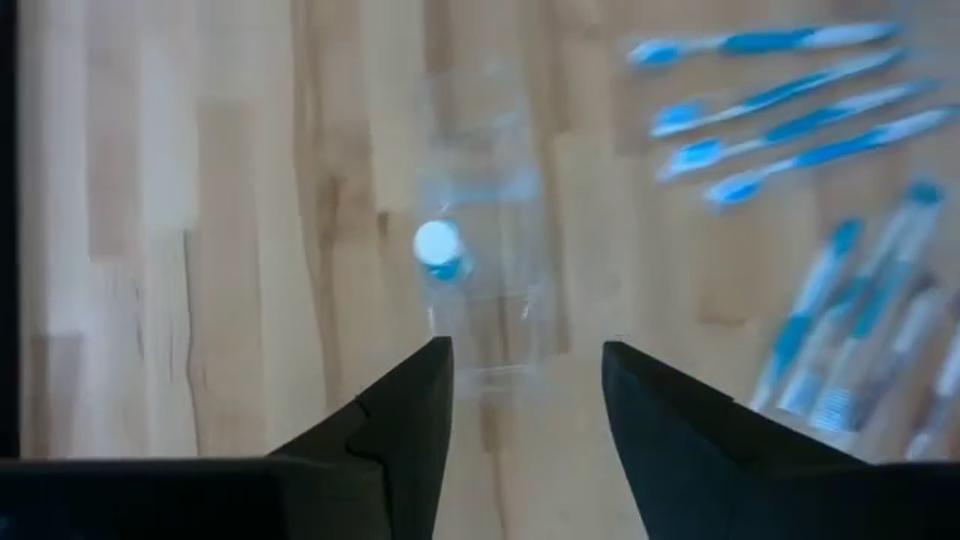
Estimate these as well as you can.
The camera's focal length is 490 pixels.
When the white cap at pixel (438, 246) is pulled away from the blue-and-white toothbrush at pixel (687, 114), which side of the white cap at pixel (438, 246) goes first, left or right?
left
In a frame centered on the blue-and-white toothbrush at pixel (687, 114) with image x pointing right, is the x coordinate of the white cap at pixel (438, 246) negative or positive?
negative
